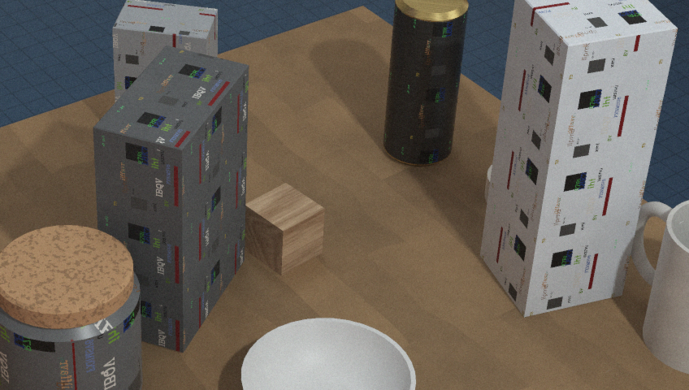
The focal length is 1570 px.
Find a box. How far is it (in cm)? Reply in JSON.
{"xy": [177, 186], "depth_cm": 93.5}
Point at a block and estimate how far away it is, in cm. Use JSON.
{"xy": [283, 228], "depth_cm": 106.1}
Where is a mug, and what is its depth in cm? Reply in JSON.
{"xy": [666, 284], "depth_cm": 100.5}
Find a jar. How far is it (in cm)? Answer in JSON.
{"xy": [69, 312], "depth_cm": 89.1}
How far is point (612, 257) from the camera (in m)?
1.06
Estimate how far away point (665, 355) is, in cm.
102.8
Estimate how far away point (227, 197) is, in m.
1.02
